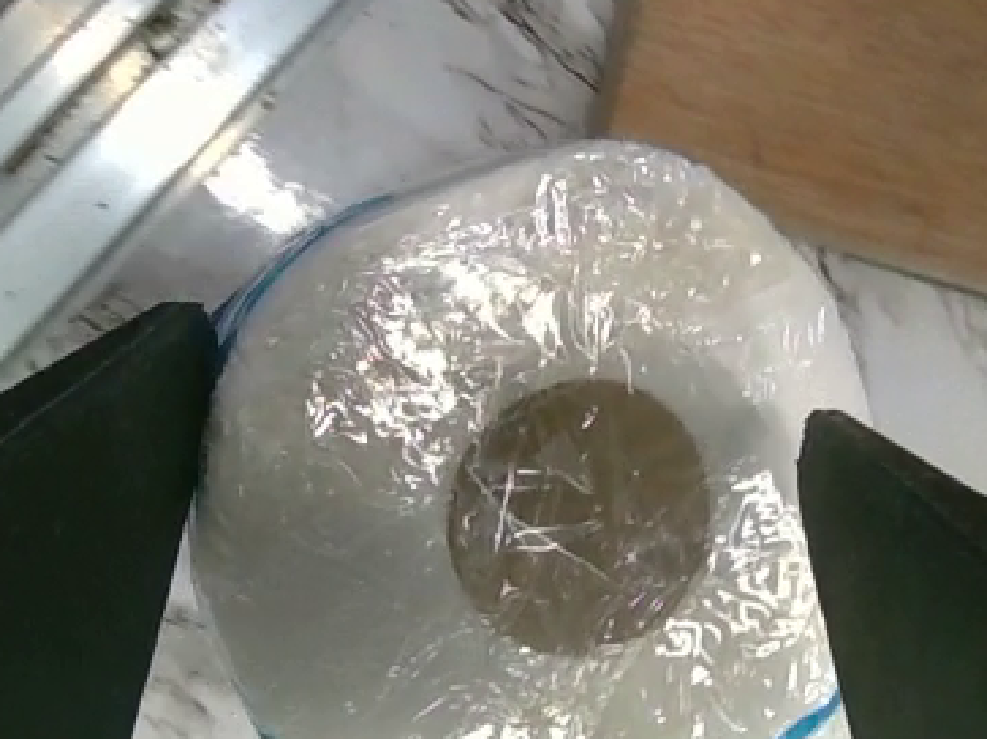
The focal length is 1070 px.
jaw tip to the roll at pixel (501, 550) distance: 15 mm
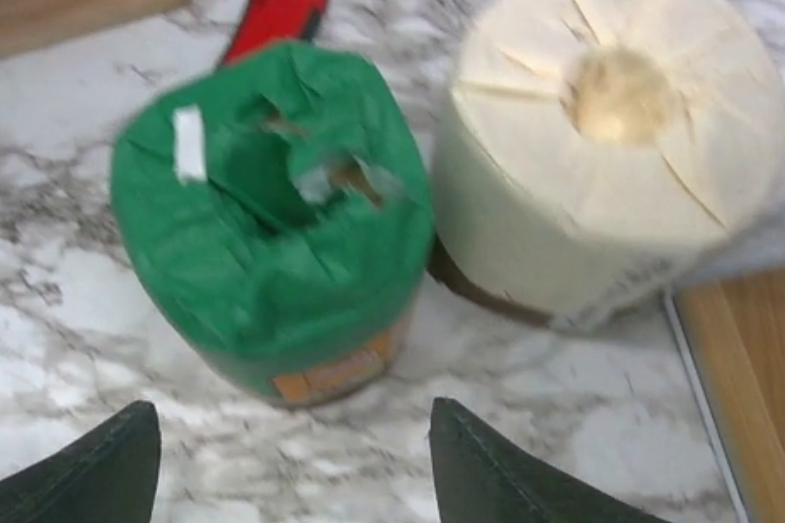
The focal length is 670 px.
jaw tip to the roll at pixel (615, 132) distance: 170 mm
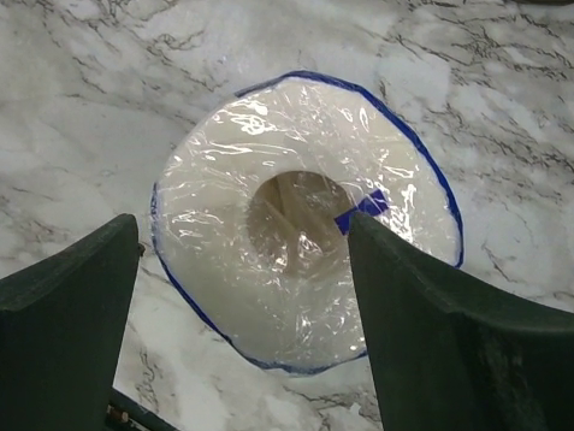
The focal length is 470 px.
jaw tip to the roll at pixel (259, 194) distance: 21 mm
